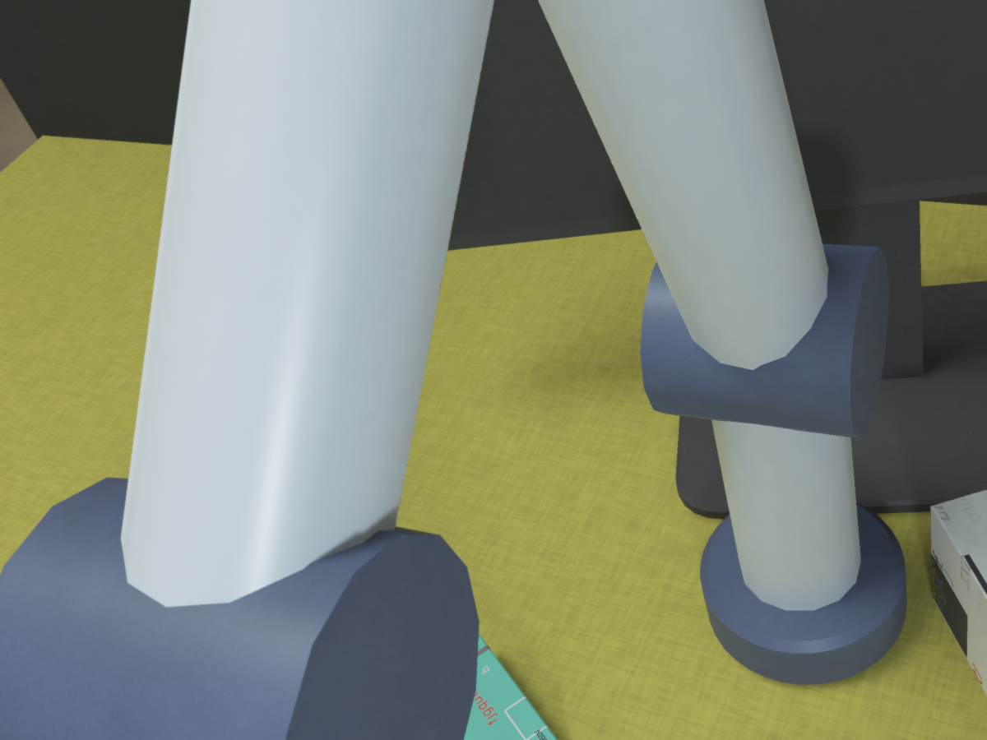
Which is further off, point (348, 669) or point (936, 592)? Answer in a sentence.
My answer is point (936, 592).

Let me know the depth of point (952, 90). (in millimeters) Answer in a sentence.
It's 530 mm away.

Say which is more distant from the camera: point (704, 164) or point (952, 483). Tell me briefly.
Point (952, 483), I'd say.

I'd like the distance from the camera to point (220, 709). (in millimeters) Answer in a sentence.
I'd estimate 216 mm.

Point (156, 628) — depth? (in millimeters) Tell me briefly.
Estimated at 228 mm.

